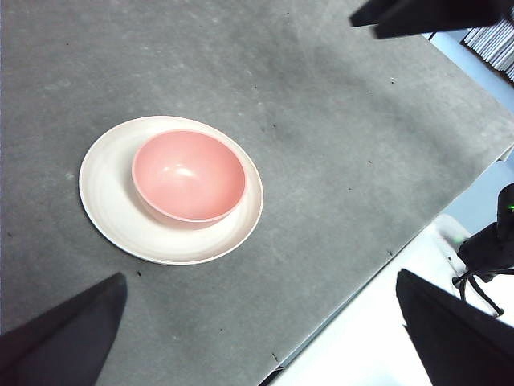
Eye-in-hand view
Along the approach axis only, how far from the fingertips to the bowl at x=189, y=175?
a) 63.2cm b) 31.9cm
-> b)
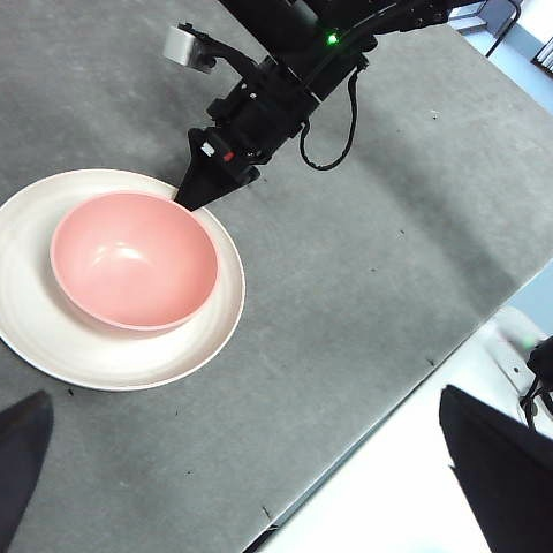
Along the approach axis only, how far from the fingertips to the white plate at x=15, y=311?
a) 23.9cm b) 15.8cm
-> a)
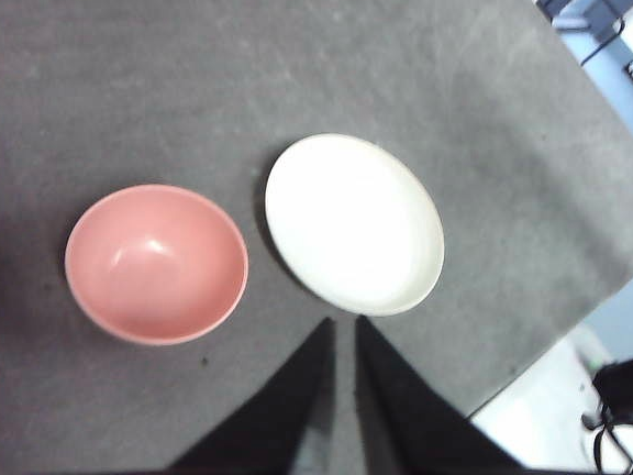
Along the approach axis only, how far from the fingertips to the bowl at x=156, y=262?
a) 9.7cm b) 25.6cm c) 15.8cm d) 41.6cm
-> b)
